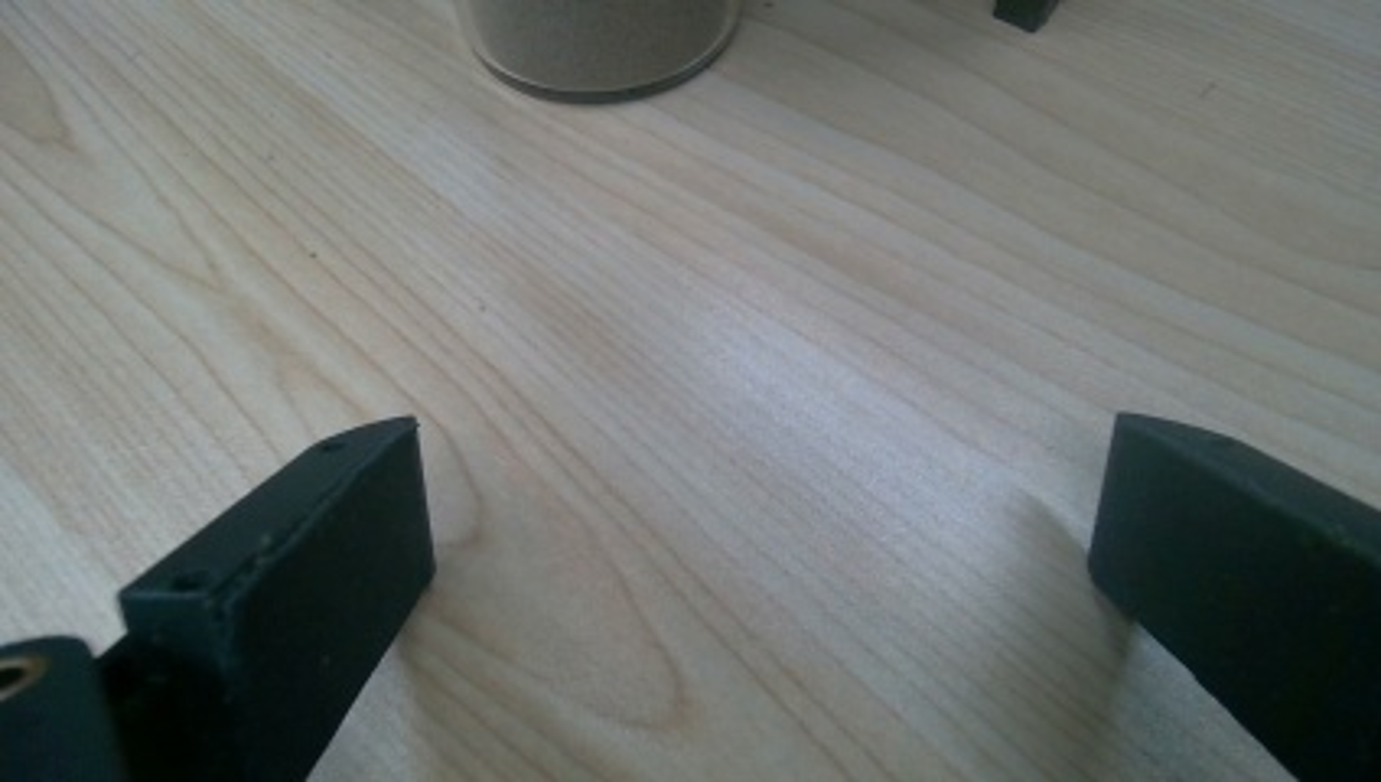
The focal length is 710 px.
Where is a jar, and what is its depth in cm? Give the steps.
Position in the image: (600, 40)
Edge pixels: (477, 52), (721, 52)
Span in pixels = 721 - 477 = 244 px
Actual span ≈ 3.5 cm
Distance = focal length · actual span / span in pixels = 710 · 3.5 / 244 = 10.2 cm
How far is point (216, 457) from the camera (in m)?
0.077
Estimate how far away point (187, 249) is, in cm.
9.0
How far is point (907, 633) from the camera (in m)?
0.069
